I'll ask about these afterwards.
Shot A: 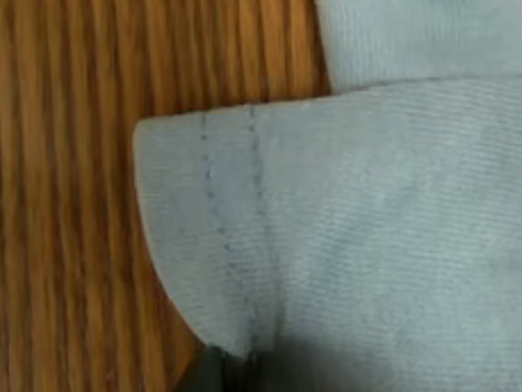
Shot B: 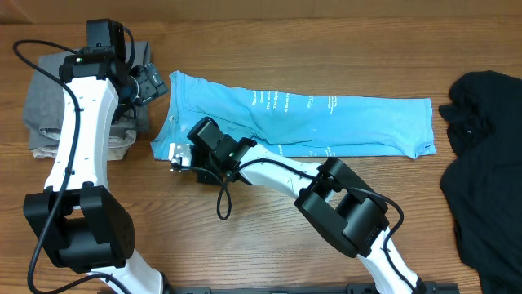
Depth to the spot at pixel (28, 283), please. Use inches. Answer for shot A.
4.0
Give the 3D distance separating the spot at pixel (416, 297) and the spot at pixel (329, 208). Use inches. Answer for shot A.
0.7
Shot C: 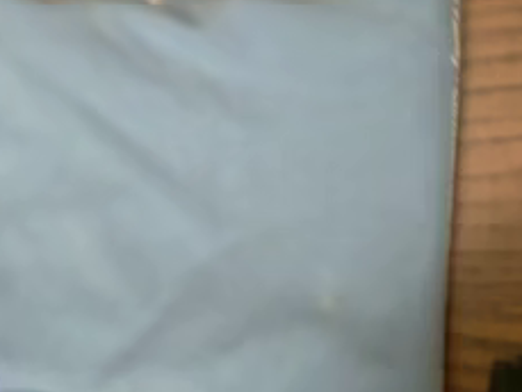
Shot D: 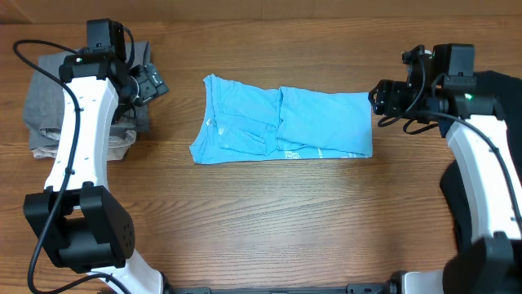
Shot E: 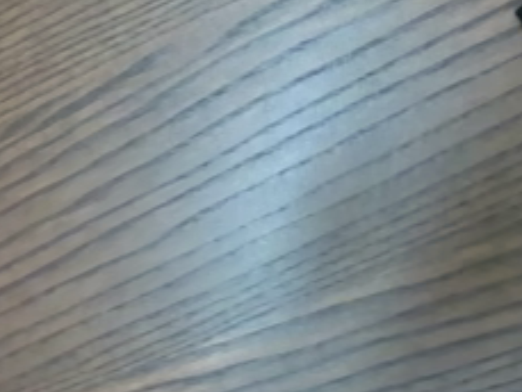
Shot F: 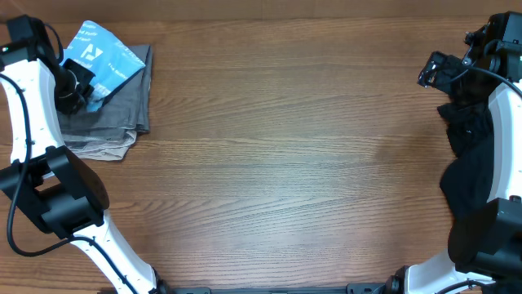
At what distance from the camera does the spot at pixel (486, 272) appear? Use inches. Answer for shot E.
11.5
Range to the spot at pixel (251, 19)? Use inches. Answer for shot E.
11.8
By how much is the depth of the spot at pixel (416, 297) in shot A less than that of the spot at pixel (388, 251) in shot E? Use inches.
7.6
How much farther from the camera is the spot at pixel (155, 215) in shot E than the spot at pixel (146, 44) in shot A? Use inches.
8.2
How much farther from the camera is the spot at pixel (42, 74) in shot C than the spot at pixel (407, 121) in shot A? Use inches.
8.2
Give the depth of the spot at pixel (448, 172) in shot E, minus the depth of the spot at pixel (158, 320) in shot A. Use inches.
7.4
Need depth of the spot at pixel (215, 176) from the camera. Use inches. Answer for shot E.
12.1
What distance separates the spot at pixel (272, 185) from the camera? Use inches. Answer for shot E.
11.9
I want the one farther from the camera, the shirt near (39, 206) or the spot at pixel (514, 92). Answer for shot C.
shirt near (39, 206)
